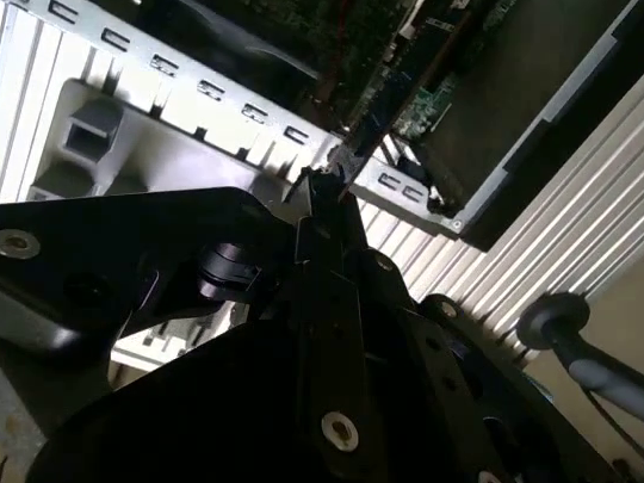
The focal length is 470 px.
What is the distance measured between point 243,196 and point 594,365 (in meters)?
0.483

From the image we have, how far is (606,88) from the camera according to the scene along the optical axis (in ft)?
0.743

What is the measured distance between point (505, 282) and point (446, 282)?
6.4 cm

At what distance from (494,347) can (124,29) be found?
0.187 m

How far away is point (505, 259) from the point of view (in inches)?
19.23

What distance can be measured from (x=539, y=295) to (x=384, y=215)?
209 mm

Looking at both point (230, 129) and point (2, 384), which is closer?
point (2, 384)

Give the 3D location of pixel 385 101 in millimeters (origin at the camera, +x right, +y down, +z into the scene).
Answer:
(20, -44, 147)

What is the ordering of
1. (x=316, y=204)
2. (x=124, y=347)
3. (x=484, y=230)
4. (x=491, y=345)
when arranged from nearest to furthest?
(x=491, y=345), (x=316, y=204), (x=484, y=230), (x=124, y=347)

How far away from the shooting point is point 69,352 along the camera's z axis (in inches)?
2.54

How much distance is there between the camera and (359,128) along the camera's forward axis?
0.512 ft

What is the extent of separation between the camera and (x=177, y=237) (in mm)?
89

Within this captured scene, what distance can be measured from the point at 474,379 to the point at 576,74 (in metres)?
0.188

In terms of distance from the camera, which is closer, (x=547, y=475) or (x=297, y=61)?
(x=547, y=475)

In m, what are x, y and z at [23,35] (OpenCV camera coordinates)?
(-0.226, -0.156, 0.342)

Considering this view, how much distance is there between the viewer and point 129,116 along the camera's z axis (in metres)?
0.377

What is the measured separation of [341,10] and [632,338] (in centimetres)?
193.5

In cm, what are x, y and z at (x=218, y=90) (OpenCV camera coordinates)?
(-4.7, -6.9, 21.0)

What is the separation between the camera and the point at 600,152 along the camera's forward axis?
1.413ft

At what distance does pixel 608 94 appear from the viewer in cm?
22.8

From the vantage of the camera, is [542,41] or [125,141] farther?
[125,141]

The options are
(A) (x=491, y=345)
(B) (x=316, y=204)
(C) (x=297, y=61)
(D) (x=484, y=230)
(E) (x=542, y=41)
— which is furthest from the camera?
(E) (x=542, y=41)

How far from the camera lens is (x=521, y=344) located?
55.1 centimetres
